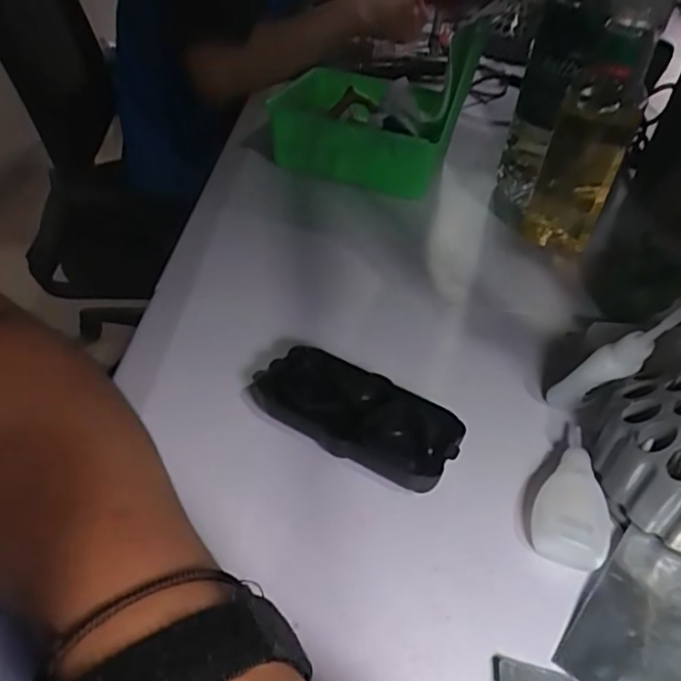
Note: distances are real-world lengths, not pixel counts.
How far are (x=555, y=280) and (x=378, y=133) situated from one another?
0.746 feet

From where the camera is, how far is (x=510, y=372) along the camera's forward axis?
39.8cm

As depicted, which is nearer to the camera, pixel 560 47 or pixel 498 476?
pixel 498 476

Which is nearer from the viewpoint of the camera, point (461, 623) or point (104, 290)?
point (461, 623)

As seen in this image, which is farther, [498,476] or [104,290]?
[104,290]

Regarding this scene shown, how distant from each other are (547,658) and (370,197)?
44.2 cm

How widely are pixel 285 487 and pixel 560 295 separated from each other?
0.294 meters

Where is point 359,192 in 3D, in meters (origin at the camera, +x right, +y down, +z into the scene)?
(0.019, -0.148, 0.588)

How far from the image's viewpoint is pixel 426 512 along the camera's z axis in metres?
0.304

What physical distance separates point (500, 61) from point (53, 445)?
1025 millimetres

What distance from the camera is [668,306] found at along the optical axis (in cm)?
45.8

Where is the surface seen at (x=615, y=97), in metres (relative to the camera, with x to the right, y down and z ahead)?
(0.217, -0.192, 0.463)

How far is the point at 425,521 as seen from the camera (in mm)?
300

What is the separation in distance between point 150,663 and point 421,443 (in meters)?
0.181

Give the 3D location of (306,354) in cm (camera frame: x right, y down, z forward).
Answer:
(-2.0, 0.8, 34.8)

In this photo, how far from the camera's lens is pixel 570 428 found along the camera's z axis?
36.0 centimetres

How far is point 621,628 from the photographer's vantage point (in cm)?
26.1

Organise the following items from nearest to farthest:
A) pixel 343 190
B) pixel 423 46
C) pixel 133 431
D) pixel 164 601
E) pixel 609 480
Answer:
1. pixel 164 601
2. pixel 133 431
3. pixel 609 480
4. pixel 343 190
5. pixel 423 46

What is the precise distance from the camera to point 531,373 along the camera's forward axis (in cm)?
39.8

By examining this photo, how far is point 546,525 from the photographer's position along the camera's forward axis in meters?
0.286

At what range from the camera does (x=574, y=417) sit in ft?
1.213

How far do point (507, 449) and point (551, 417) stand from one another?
0.046m

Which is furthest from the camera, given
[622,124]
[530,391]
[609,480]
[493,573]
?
[622,124]
